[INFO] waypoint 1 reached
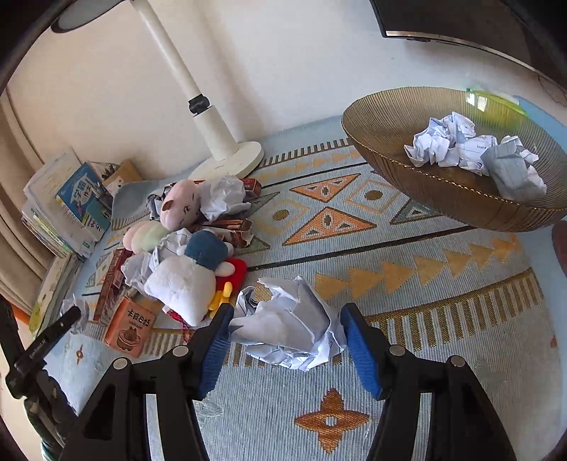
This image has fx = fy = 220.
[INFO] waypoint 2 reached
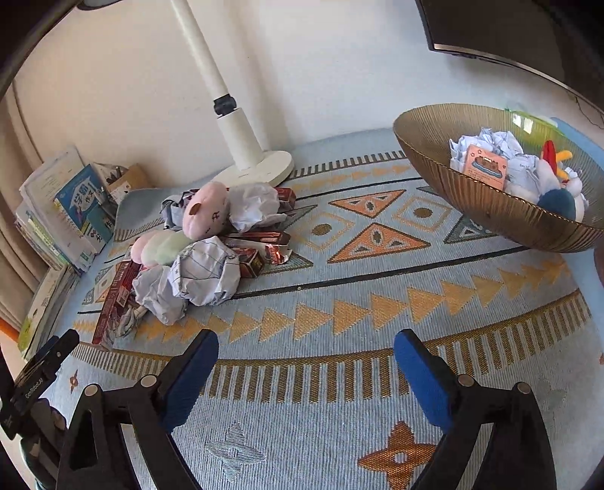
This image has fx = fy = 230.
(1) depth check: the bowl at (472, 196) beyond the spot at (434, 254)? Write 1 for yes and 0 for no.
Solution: 0
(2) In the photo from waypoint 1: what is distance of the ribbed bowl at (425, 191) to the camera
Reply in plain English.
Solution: The ribbed bowl at (425, 191) appears at a camera distance of 11.3 centimetres.
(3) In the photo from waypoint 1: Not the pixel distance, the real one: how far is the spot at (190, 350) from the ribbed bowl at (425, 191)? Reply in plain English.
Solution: The distance of the spot at (190, 350) from the ribbed bowl at (425, 191) is about 15.2 centimetres.
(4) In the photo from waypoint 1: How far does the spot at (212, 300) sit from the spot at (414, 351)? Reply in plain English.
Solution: The spot at (212, 300) lies at a distance from the spot at (414, 351) of about 15.9 centimetres.
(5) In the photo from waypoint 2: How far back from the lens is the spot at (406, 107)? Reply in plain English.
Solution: The spot at (406, 107) sits 31.7 centimetres from the camera.
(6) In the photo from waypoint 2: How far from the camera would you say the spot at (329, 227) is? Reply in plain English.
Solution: The camera sees the spot at (329, 227) at a depth of 22.1 centimetres.
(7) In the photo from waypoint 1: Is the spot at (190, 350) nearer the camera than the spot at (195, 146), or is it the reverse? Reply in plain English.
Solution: Between the spot at (195, 146) and the spot at (190, 350), the nearer to the camera turns out to be the spot at (190, 350).
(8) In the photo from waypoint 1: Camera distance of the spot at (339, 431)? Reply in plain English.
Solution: The spot at (339, 431) is at a depth of 9.5 centimetres.
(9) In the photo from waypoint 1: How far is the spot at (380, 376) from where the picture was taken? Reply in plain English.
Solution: The camera is separated from the spot at (380, 376) by 6.2 centimetres.
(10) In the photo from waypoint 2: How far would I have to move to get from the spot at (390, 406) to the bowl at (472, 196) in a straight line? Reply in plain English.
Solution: distance from the spot at (390, 406) to the bowl at (472, 196) is roughly 13.5 centimetres
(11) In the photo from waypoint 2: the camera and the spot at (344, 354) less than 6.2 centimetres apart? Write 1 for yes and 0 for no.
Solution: 0
